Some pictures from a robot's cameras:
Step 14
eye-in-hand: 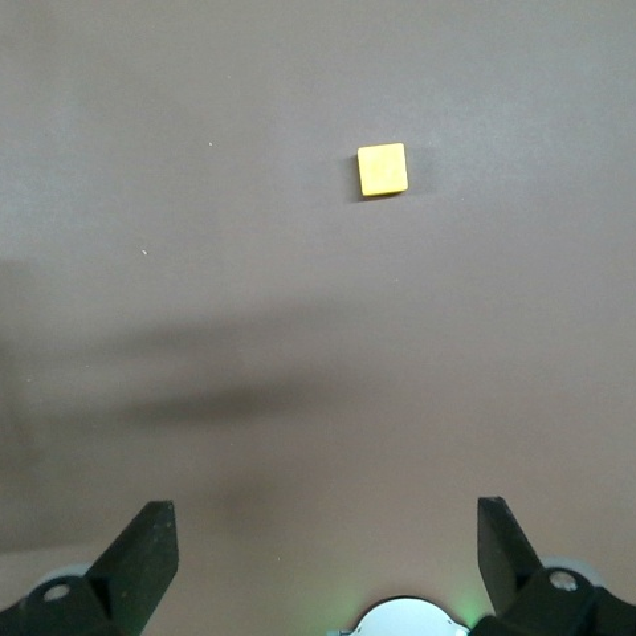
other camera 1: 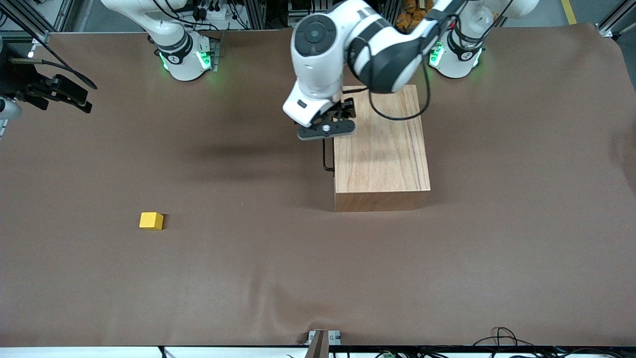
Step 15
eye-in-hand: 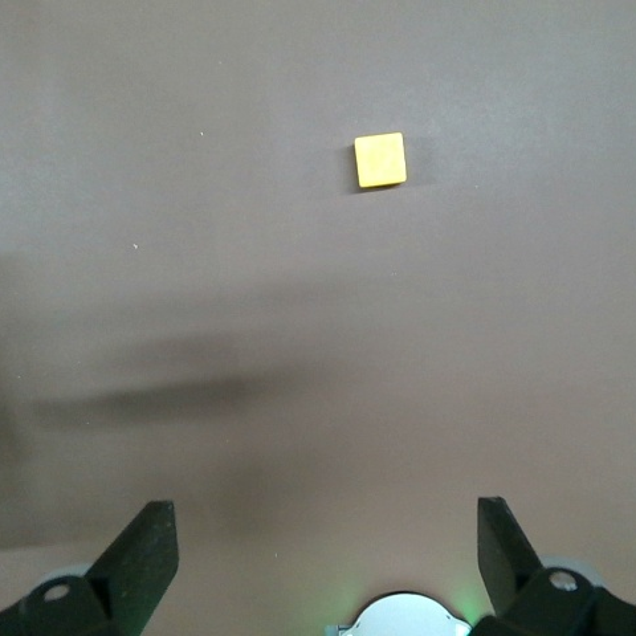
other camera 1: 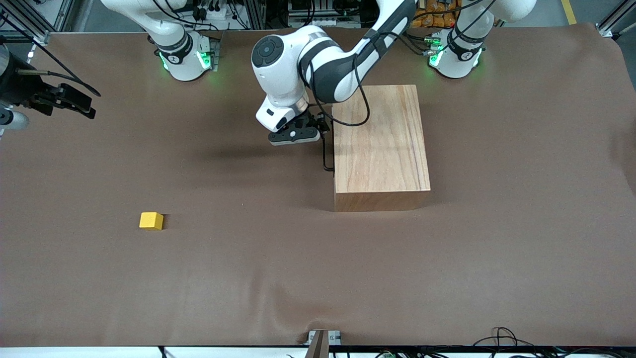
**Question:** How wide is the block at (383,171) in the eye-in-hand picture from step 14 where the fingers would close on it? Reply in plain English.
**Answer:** The estimated width of the block at (383,171) in the eye-in-hand picture from step 14 is 5.4 cm.

